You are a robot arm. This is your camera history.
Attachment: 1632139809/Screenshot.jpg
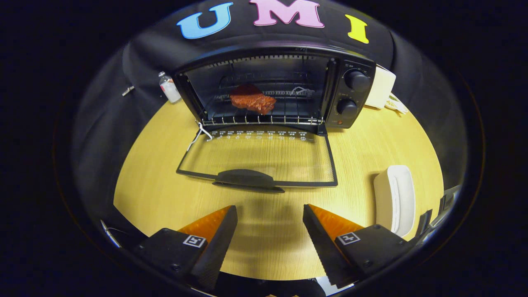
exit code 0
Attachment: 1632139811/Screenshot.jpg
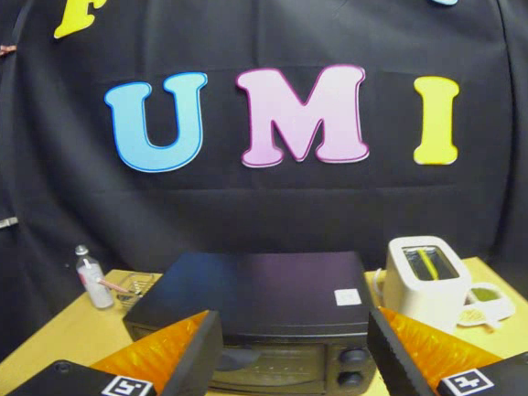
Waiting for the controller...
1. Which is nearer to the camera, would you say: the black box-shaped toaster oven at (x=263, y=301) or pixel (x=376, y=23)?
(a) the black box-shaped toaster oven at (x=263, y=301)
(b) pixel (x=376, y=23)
a
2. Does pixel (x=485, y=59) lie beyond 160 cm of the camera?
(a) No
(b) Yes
a
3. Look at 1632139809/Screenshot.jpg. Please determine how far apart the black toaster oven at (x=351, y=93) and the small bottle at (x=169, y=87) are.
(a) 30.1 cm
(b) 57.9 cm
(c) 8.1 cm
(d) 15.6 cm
b
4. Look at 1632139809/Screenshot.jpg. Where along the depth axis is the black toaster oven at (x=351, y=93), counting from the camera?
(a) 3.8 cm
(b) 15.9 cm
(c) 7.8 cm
b
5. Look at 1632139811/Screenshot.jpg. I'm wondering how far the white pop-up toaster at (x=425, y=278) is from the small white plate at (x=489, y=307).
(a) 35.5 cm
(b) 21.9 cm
b
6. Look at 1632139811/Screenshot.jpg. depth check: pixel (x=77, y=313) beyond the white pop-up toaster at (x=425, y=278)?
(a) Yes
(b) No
a
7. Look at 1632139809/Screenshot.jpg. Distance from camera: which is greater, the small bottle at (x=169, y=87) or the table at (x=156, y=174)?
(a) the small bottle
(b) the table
a
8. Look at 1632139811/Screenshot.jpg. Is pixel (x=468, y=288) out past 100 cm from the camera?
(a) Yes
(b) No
b
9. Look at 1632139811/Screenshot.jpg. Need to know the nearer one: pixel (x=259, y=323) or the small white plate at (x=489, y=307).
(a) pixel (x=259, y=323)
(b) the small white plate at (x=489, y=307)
a
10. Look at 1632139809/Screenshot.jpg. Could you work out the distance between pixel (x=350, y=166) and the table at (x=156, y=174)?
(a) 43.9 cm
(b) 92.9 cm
a
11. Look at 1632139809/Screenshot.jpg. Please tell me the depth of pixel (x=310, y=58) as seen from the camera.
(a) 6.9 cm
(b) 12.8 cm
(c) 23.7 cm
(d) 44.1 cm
b
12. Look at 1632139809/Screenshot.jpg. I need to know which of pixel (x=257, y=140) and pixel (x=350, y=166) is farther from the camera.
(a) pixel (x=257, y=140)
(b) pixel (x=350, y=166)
a
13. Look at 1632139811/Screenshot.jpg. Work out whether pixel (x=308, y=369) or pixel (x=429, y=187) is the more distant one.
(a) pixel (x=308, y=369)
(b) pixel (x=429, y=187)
b
